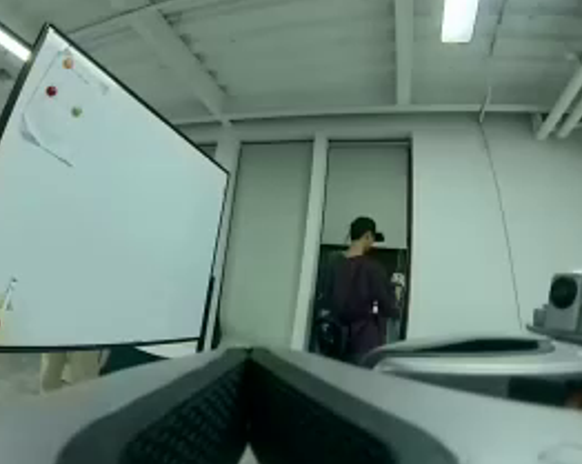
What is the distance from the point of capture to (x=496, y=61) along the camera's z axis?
213.1cm

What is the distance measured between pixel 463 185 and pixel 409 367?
2.801 meters

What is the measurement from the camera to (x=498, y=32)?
6.064ft

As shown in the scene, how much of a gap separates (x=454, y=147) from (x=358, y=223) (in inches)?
44.31

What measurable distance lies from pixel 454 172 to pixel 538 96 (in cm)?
99.6

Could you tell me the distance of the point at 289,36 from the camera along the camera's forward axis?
7.173 feet

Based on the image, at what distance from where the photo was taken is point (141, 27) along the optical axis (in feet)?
6.192

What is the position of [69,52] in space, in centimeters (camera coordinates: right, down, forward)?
(-62.5, -50.7, 74.7)

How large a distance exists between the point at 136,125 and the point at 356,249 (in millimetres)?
1723

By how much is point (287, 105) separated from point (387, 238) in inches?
60.03

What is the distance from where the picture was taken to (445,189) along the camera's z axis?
8.445 feet

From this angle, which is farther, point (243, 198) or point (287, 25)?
point (243, 198)

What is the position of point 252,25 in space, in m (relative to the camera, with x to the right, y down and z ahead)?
(-0.252, -1.462, 2.091)

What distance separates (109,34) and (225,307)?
2472 mm

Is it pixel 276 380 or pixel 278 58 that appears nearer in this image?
pixel 276 380

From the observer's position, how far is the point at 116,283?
1035 mm

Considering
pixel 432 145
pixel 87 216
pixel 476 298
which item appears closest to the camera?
pixel 87 216

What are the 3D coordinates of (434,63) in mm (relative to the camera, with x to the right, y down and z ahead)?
(1106, -1239, 2261)

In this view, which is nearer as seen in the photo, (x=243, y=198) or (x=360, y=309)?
(x=360, y=309)

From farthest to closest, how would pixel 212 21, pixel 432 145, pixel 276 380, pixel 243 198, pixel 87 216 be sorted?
1. pixel 243 198
2. pixel 432 145
3. pixel 212 21
4. pixel 87 216
5. pixel 276 380

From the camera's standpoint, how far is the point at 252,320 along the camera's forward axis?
2744 millimetres

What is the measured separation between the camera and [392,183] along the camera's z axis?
284.9 centimetres

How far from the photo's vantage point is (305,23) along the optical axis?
2042mm
